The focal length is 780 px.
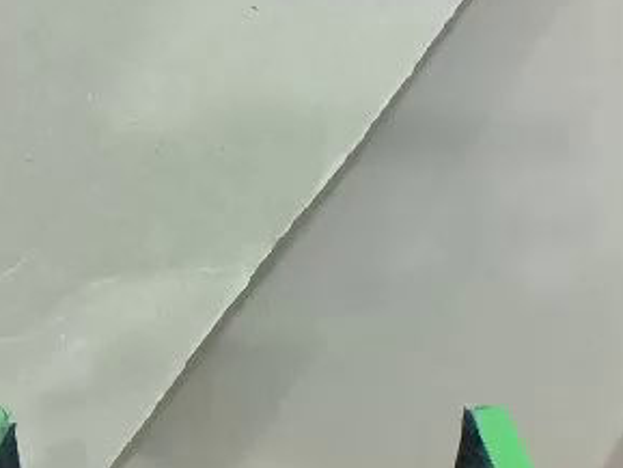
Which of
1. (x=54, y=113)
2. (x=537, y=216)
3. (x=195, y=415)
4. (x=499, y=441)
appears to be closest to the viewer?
(x=499, y=441)

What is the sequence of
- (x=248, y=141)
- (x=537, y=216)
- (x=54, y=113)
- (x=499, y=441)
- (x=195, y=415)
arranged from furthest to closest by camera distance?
(x=537, y=216)
(x=195, y=415)
(x=248, y=141)
(x=54, y=113)
(x=499, y=441)

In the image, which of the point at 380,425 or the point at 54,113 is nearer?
the point at 54,113

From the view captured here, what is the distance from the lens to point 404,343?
259 millimetres

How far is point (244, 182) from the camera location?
206 millimetres

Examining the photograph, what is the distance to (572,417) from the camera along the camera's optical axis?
0.902 feet

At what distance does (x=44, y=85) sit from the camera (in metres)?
0.163

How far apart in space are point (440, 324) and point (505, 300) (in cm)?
2.7

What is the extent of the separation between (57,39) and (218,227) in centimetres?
6.7

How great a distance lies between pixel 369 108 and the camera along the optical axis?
9.03 inches

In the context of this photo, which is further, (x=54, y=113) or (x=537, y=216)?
(x=537, y=216)

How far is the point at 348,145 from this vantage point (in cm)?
22.8

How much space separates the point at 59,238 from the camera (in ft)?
0.577

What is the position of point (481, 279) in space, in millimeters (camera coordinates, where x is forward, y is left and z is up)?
(269, -60, -16)

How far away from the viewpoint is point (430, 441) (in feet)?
0.849

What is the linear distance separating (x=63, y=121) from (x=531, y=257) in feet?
0.578

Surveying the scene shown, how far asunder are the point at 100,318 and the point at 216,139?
2.13 inches

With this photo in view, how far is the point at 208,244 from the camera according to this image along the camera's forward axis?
204mm

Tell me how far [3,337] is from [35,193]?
3.5 centimetres

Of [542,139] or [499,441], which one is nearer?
[499,441]

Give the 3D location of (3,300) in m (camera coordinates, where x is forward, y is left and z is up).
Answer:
(0.170, 0.071, -0.016)

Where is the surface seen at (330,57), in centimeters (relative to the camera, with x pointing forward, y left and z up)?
(21.4, -0.6, 4.9)

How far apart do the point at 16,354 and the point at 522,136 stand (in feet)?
0.630
